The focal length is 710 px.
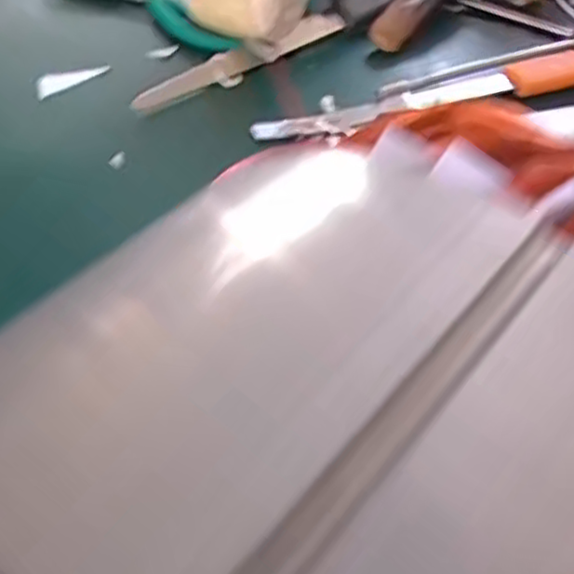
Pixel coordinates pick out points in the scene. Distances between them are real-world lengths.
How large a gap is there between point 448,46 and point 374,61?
0.195ft

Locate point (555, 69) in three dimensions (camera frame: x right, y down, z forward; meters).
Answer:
(0.168, -0.136, 0.441)

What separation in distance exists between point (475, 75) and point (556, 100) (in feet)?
0.183

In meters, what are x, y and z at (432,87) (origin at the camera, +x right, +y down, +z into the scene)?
(0.088, -0.120, 0.429)

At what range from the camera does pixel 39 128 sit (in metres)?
0.424

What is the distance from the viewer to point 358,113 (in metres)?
0.410

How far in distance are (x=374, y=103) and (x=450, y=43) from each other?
0.404 ft

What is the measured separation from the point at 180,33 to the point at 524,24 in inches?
9.67

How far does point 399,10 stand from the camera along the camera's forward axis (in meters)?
0.468

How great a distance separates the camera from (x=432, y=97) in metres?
0.430

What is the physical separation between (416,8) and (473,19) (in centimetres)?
6.3

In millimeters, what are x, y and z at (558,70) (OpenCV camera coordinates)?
(170, -135, 440)

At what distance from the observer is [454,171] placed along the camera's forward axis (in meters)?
0.117

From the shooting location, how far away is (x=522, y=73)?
17.22 inches

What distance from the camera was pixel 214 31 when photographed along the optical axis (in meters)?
0.453

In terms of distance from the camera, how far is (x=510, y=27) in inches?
20.16

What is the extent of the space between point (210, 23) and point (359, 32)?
0.339ft

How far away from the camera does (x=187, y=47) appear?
0.464 meters
